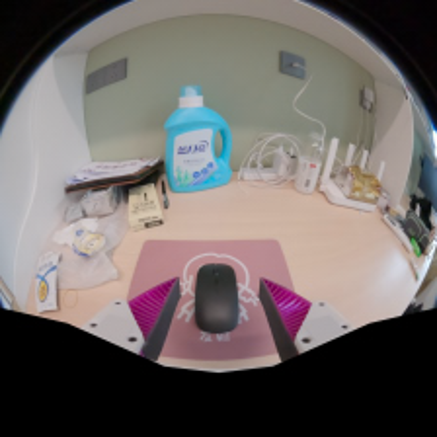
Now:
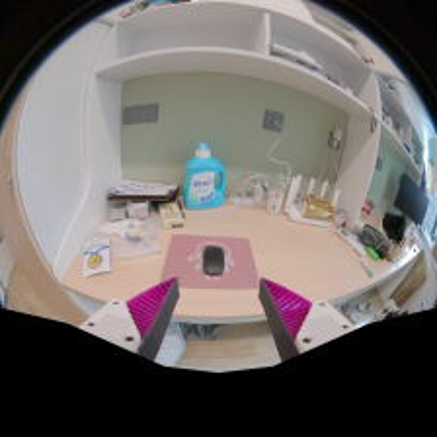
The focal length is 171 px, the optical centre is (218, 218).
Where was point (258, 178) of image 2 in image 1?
[281, 140]
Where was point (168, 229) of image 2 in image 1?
[139, 230]
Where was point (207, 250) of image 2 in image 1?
[205, 276]
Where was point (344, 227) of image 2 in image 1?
[388, 212]
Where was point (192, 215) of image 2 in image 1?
[180, 202]
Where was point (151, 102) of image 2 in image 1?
[118, 58]
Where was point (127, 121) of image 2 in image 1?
[91, 89]
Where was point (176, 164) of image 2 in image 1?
[156, 129]
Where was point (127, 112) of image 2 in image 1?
[91, 78]
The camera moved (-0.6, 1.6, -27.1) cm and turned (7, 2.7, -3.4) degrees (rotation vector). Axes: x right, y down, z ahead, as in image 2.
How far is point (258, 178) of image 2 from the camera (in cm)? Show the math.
Match in image 1: (281, 140)
Lens distortion: too large to triangulate
Depth ≈ 79.7 cm
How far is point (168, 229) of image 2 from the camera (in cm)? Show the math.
Match in image 1: (139, 230)
Lens distortion: too large to triangulate
Depth ≈ 59.3 cm
